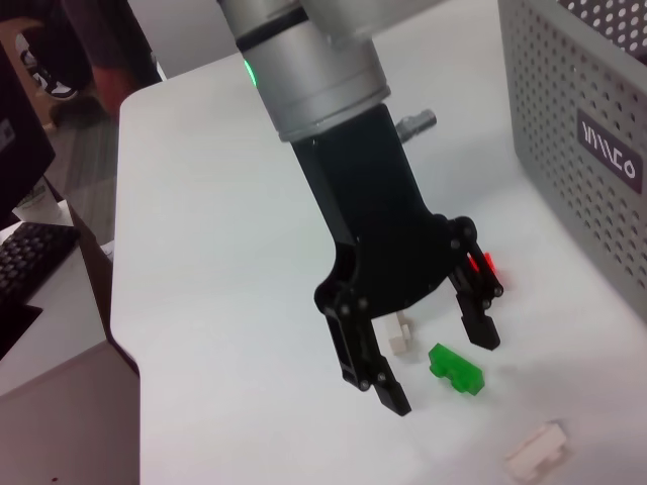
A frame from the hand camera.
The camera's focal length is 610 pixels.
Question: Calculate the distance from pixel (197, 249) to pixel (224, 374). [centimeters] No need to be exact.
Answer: 14 centimeters

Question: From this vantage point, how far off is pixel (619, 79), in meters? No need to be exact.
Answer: 0.27 meters

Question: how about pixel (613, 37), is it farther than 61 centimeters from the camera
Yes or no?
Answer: no

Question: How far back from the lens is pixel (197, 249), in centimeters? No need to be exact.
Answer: 51 centimeters

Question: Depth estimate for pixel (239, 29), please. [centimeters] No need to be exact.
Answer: 23 centimeters

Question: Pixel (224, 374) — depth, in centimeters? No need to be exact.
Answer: 41 centimeters

